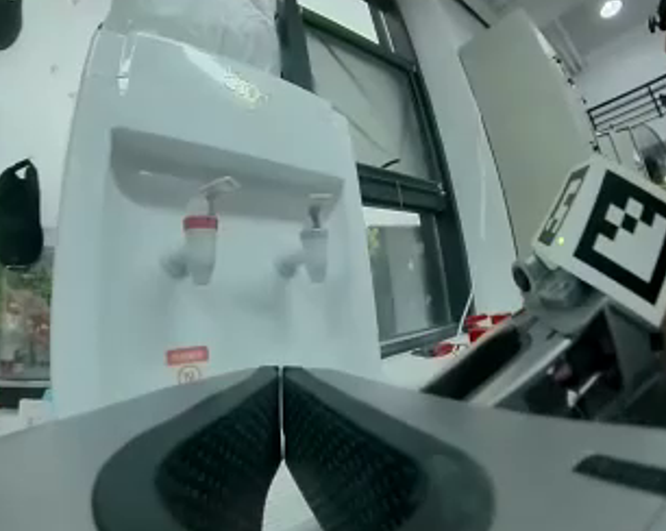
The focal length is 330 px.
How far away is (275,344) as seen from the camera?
294 mm

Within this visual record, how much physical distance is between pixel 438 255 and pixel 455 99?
836 millimetres

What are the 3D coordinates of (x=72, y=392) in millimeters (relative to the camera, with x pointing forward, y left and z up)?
(153, 145, -81)

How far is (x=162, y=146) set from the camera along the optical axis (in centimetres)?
21.0

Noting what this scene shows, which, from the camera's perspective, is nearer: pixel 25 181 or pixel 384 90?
pixel 25 181

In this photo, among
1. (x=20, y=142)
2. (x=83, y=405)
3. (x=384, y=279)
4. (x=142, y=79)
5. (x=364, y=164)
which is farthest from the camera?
(x=384, y=279)

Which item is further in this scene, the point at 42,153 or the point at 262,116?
the point at 42,153

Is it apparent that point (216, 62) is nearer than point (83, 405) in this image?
No

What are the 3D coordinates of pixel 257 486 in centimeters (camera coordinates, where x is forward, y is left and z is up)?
(10.2, 2.3, -7.6)

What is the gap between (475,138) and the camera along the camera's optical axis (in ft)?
5.052

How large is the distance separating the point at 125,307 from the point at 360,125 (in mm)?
1355

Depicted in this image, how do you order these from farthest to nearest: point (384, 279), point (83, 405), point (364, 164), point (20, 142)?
point (384, 279) > point (364, 164) > point (20, 142) > point (83, 405)

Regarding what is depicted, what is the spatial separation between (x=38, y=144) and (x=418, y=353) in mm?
1392

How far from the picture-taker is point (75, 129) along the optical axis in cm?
16.4

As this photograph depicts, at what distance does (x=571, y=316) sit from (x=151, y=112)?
296 mm

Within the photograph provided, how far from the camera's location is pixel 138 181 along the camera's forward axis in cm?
21.5

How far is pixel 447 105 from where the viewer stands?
1635 mm

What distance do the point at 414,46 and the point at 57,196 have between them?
2.023 m

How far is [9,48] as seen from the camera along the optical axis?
52.1 cm

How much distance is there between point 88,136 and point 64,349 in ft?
0.461

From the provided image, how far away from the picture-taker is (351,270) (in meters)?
0.351

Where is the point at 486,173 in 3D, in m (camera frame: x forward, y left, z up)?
(1.492, -0.741, 0.417)

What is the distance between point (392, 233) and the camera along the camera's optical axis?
1529mm
